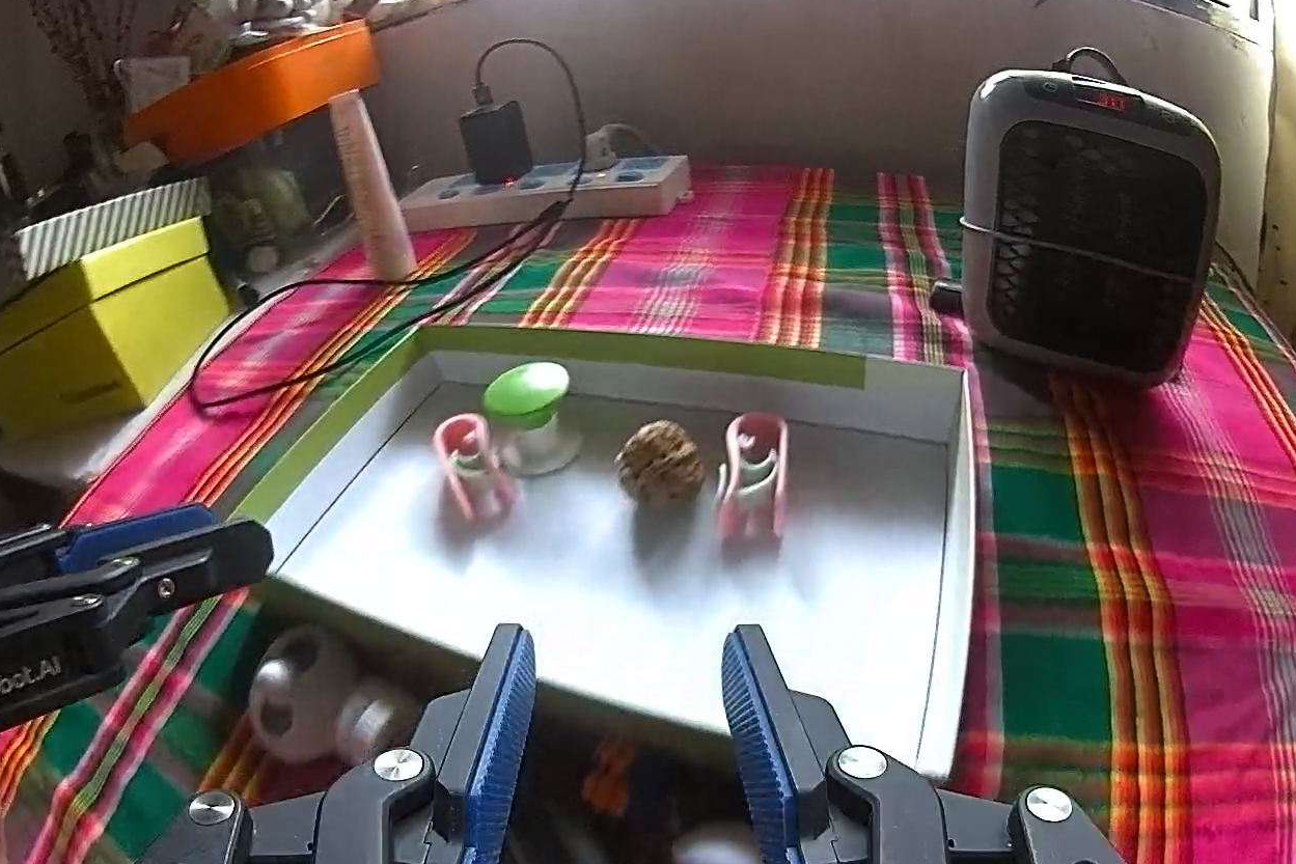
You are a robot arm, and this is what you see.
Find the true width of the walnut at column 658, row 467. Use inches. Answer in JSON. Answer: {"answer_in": 1.1}
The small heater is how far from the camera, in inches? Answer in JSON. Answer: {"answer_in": 7.4}
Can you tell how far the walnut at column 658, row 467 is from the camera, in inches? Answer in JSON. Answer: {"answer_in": 8.1}
